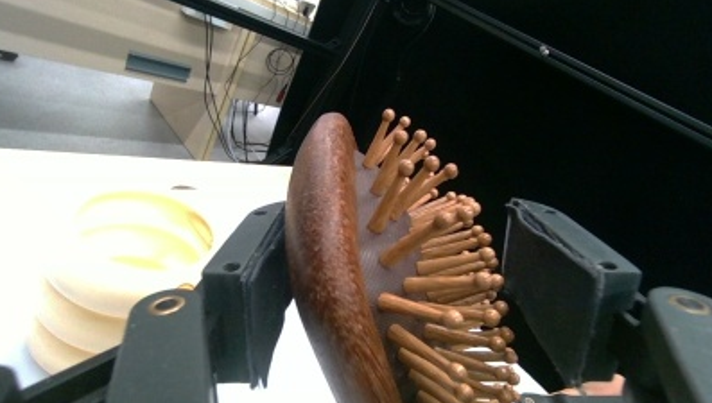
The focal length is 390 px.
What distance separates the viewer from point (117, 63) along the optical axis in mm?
1302

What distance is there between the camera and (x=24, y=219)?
0.323 meters

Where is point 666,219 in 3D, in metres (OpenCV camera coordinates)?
(0.773, 0.045, 0.950)

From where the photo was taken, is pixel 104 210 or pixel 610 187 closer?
pixel 104 210

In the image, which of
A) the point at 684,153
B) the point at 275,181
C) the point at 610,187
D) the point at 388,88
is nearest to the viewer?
the point at 275,181

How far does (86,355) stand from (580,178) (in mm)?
1164

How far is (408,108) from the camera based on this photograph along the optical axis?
4.821 ft

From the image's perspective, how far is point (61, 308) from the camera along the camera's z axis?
215 mm

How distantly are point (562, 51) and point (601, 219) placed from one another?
48.1 cm

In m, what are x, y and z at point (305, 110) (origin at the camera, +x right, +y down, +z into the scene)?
(-0.192, -0.352, 1.505)

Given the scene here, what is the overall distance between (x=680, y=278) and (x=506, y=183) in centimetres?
49.7

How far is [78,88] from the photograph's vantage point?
172.5 cm

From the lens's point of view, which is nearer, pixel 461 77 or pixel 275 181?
pixel 275 181

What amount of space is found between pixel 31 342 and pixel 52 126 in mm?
1556

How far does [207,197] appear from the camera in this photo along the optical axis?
46.4 cm

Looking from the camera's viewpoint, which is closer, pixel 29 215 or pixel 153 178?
pixel 29 215

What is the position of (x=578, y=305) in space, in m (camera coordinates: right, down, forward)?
(0.046, 0.022, 0.080)

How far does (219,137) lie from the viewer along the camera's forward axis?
1.735 m

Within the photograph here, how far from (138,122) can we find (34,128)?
41.0cm

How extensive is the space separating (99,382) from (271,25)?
1277mm

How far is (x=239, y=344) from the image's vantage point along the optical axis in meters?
0.076

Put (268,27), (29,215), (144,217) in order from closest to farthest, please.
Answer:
(144,217) < (29,215) < (268,27)

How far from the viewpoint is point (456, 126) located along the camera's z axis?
1337 mm
